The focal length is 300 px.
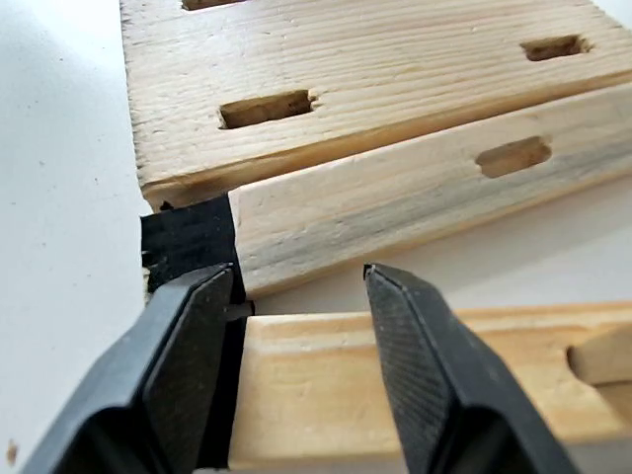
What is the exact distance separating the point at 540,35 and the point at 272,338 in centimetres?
19.0

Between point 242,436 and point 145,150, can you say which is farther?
point 145,150

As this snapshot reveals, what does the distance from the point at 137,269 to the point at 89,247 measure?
0.02 meters

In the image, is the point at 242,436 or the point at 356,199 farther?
the point at 356,199

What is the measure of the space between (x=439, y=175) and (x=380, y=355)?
2.80 inches

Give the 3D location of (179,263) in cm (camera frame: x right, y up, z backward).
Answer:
(-4.3, -0.3, -9.7)

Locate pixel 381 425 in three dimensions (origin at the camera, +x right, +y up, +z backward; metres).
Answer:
(0.019, -0.045, -0.079)

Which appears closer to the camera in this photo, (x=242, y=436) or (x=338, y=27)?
(x=242, y=436)

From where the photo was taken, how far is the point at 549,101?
0.13m

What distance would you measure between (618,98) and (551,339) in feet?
0.41

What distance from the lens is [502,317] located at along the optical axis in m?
0.09

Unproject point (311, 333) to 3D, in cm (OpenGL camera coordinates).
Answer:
(0.0, -2.3, -8.6)

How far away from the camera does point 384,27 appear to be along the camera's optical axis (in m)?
0.14

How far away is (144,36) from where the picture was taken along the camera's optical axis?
0.14 m

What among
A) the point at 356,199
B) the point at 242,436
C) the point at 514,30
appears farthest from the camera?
the point at 514,30

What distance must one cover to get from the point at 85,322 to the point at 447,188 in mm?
136

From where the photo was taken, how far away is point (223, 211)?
10.4cm

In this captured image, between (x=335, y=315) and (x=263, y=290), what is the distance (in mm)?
25

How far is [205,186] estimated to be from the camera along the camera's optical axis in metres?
0.11

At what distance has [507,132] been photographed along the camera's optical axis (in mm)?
124

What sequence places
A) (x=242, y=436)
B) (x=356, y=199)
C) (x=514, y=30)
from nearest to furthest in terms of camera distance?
1. (x=242, y=436)
2. (x=356, y=199)
3. (x=514, y=30)

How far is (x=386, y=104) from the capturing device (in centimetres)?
12.2

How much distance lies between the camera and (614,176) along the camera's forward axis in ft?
0.40
